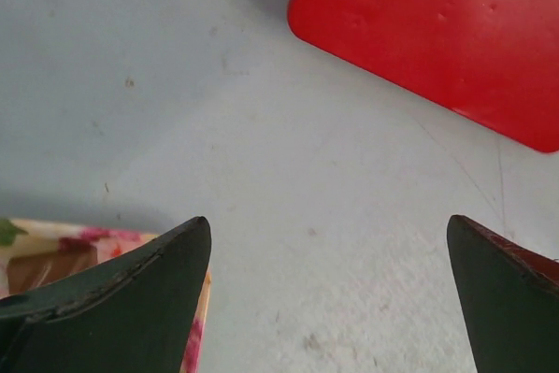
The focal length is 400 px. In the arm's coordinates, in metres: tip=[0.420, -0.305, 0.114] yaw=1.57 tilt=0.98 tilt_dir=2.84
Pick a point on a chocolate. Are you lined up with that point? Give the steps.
Chocolate: at (35, 270)
Where the gripper would land if lowered vertically: (261, 210)
Gap right in the image: about -0.110 m
Gap up in the image: about -0.026 m
Image right, in the arm's axes = (cos(yaw), sin(yaw)) = (cos(1.57), sin(1.57)) = (0.001, 1.000)
Image up, in the arm's axes = (-sin(yaw), cos(yaw)) = (-1.000, 0.001)
Move = gap right * image right + gap up * image up = -0.110 * (0.001, 1.000) + (-0.026) * (-1.000, 0.001) = (0.026, -0.110) m
Goal = tip + move = (0.420, -0.305) + (0.026, -0.110) = (0.446, -0.415) m
Distance to move = sqrt(0.026^2 + (-0.110)^2) = 0.113 m
Lined up (within 0.02 m)? 0.113 >= 0.02, so no
